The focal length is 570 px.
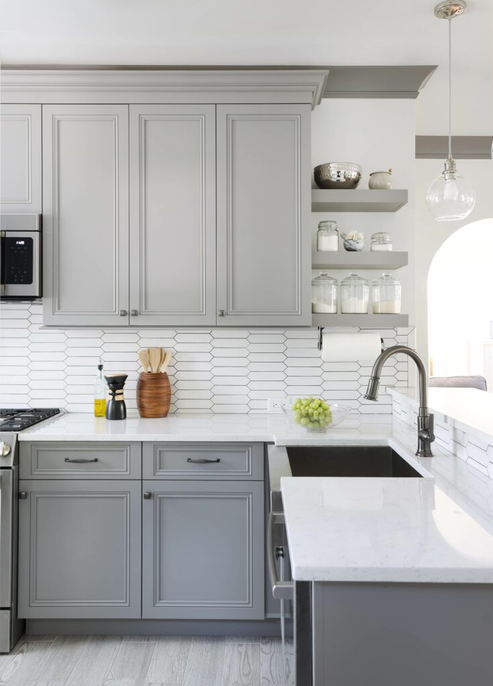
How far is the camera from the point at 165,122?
2707mm

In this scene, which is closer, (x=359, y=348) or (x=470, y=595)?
(x=470, y=595)

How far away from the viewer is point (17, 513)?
245 cm

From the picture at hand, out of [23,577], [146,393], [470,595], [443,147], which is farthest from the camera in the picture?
[443,147]

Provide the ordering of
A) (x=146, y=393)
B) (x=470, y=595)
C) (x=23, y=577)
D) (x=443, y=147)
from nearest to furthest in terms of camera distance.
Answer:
(x=470, y=595) < (x=23, y=577) < (x=146, y=393) < (x=443, y=147)

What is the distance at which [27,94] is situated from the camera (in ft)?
8.84

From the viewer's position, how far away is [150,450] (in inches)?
96.8

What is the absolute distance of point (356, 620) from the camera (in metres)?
1.08

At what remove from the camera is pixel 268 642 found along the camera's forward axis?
2451 mm

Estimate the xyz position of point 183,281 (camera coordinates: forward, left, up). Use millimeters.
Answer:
(2717, 302, 297)

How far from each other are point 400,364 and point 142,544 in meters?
1.61

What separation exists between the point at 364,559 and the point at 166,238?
6.43ft

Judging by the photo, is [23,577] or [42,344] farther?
[42,344]

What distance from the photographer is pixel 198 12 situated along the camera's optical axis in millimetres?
2398

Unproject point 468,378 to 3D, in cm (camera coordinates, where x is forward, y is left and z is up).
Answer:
(558, -218, -35)

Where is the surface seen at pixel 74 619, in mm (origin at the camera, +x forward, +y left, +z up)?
(2479, 752, -1208)

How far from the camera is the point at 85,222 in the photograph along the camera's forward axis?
2.72 m

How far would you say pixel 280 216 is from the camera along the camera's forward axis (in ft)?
8.86

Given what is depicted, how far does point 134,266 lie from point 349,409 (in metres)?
1.28

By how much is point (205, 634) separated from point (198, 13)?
2.68 meters

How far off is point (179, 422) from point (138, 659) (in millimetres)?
1022

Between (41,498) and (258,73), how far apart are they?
2.16 metres
